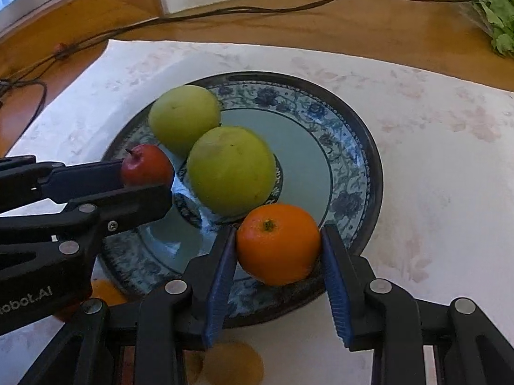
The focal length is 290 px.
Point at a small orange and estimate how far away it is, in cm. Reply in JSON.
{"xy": [278, 240], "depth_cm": 10.5}
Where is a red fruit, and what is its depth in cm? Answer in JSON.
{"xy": [146, 164], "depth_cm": 13.7}
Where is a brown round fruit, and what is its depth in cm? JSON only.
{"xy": [234, 368], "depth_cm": 9.3}
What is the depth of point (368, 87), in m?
0.226
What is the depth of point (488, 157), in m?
0.170
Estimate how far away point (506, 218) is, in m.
0.139
